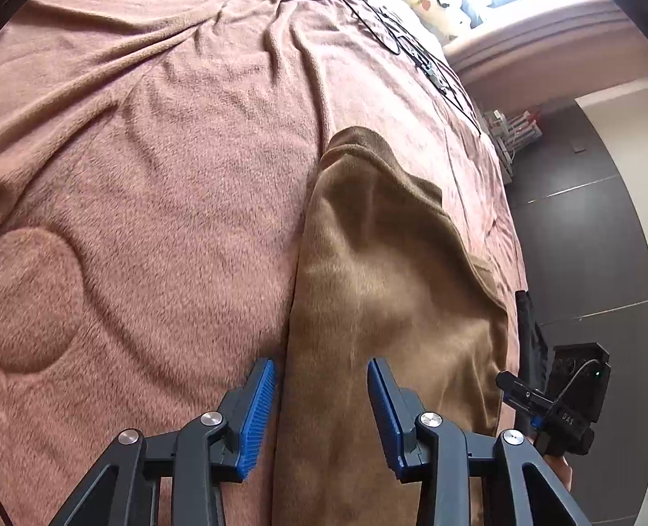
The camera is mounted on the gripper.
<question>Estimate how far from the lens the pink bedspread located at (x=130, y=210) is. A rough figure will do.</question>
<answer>0.09 m</answer>
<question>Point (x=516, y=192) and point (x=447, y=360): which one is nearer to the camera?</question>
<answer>point (x=447, y=360)</answer>
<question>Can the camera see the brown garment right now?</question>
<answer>yes</answer>
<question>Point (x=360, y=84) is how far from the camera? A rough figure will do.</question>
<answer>0.26 m</answer>
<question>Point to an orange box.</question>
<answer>not in frame</answer>
